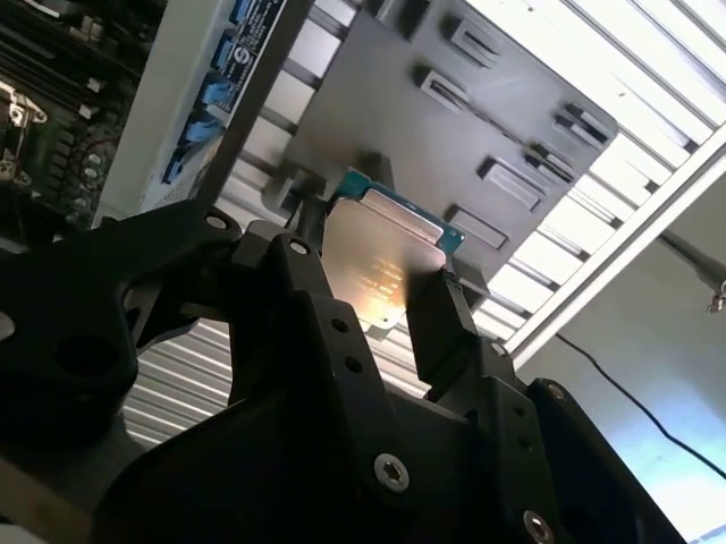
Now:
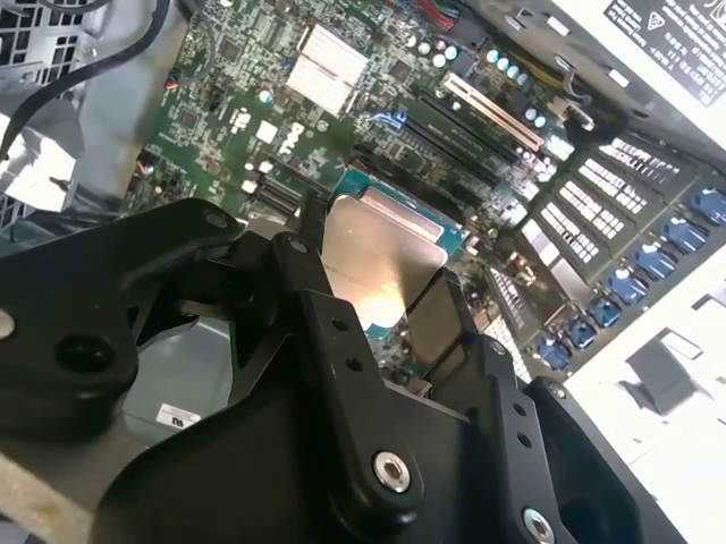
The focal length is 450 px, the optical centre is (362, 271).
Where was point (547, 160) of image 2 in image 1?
out of view
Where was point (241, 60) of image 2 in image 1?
out of view
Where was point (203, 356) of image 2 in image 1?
out of view
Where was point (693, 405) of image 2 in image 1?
hidden
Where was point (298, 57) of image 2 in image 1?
out of view
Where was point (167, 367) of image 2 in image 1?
out of view
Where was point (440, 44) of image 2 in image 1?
out of view
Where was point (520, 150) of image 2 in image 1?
out of view
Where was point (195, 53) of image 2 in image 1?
out of view
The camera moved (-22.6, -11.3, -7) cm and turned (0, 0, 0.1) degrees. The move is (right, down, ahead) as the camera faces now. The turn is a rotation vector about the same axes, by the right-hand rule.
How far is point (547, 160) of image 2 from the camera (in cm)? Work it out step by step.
In image 1: out of view, so can't triangulate
Estimated depth ≈ 34.0 cm
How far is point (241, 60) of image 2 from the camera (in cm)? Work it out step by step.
In image 1: out of view, so can't triangulate
Estimated depth ≈ 31.0 cm
